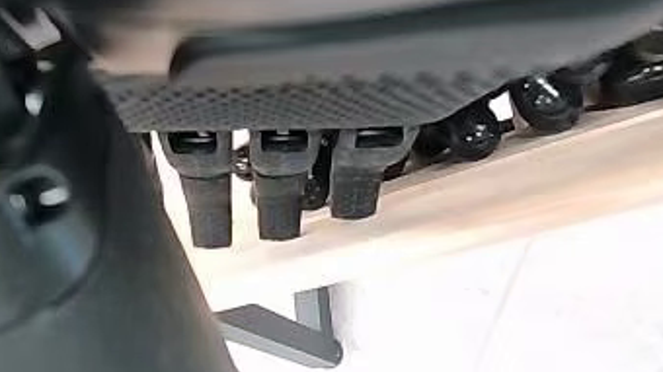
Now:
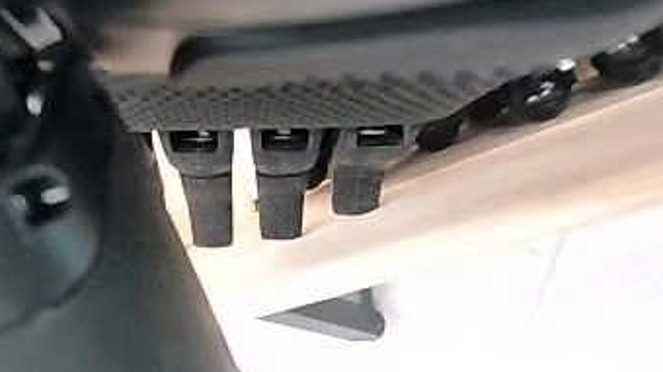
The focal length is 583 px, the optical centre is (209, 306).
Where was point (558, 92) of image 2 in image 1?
[487, 134]
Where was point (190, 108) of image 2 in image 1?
on the gripper
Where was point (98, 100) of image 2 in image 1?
on the gripper
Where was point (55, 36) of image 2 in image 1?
on the gripper
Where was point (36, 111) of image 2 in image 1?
on the gripper
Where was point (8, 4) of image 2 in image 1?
on the gripper
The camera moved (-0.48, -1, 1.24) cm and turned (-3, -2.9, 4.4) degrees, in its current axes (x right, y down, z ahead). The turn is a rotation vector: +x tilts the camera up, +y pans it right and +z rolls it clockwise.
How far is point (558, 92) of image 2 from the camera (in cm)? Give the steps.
Match in image 1: (487, 134)
Lens distortion: small
With the camera's turn undone = (487, 134) rotated by (3, 2.9, -4.4) degrees = (514, 72)
Disparity in x = 514 − 558 = -44 px
Pixels from centre = 514 − 209 = 305 px
Depth = (focal length × move right − pixels from centre × move ahead) ÷ disparity = (583 × (-0.48) − 305 × 1.24) ÷ (-44) = (-279.84 − 378.2) ÷ (-44) = -658.04 ÷ (-44) = 15.0 cm
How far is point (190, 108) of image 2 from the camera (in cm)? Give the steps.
Match in image 1: it moves with the camera, so can't triangulate
Depth by eye ≈ 7.9 cm
